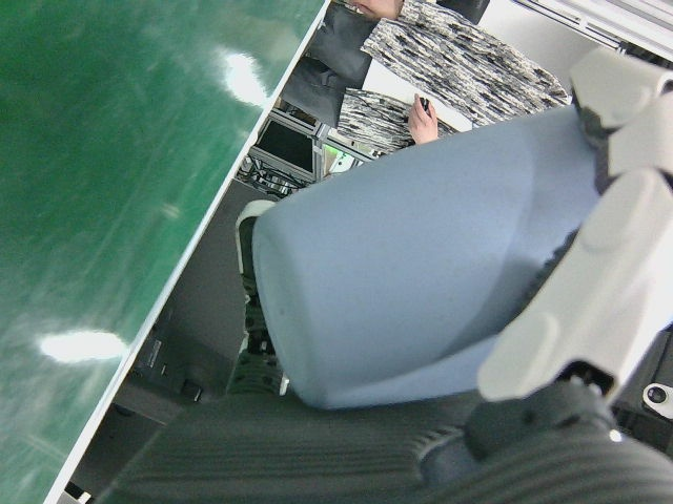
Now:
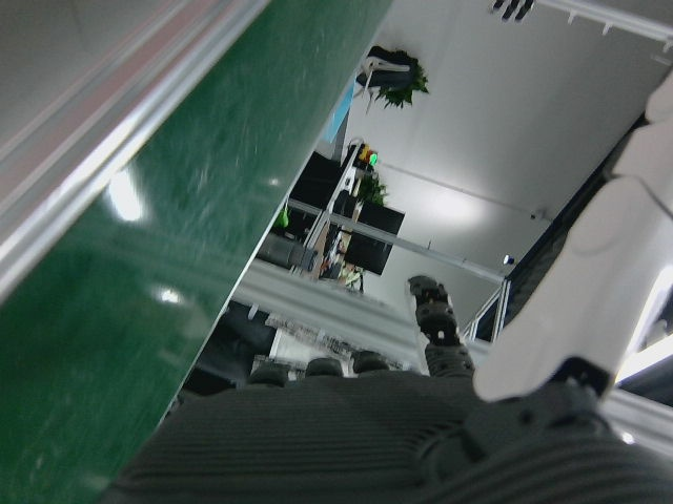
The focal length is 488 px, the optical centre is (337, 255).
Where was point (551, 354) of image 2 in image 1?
moved
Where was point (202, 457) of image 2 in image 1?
on the gripper
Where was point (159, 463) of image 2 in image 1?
on the gripper
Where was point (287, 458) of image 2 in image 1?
on the gripper
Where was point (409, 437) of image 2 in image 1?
on the gripper
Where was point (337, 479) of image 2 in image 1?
on the gripper
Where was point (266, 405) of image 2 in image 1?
on the gripper
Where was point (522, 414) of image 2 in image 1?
on the gripper
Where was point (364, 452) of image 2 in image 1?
on the gripper
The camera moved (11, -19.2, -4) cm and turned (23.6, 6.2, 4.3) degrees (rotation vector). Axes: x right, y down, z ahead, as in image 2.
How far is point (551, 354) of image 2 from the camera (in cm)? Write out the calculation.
Match in image 1: it moved, so can't triangulate
Depth ≈ 9.5 cm
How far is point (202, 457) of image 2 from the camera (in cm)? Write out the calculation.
Match in image 1: it moves with the camera, so can't triangulate
Depth ≈ 9.0 cm
